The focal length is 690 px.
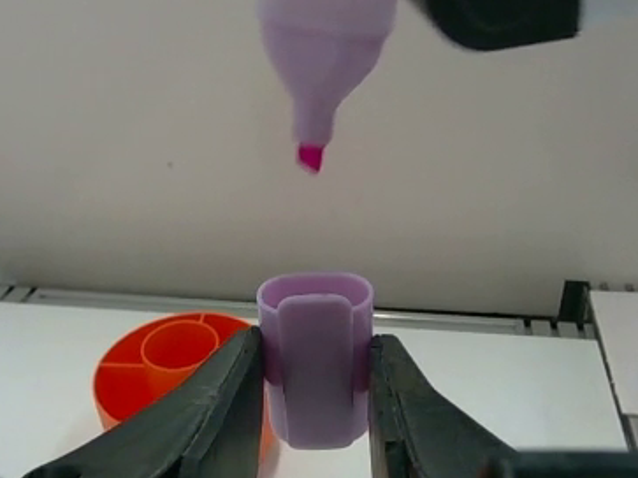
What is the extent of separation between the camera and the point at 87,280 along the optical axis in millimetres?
883

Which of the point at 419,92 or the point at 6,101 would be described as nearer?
the point at 419,92

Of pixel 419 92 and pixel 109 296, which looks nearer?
pixel 419 92

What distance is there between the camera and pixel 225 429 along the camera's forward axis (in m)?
0.10

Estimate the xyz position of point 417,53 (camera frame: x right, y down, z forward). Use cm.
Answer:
(9.7, -18.1, 68.0)

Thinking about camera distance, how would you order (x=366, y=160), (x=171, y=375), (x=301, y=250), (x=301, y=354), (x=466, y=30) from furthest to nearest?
(x=301, y=250)
(x=366, y=160)
(x=171, y=375)
(x=466, y=30)
(x=301, y=354)

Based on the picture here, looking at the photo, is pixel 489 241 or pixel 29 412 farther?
pixel 489 241

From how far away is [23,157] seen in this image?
31.57 inches

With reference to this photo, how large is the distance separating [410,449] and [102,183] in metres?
0.77

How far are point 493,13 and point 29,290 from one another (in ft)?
2.48

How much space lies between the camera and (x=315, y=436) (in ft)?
0.51

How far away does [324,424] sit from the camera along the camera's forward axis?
0.15 metres

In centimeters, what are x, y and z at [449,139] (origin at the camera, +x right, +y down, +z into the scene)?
(13.6, -10.3, 72.2)

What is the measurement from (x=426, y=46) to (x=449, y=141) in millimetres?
103

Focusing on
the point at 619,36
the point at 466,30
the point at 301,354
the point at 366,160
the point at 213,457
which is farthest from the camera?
the point at 366,160

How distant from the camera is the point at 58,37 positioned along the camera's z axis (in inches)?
28.40

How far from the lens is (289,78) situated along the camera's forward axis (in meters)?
0.12

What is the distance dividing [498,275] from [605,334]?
0.464ft

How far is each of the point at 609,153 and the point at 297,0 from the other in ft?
2.19

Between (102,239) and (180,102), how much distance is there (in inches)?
8.46

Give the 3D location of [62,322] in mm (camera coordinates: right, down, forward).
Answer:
(-285, 93, 769)

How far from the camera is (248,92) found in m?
0.72

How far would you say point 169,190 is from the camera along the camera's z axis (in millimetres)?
799
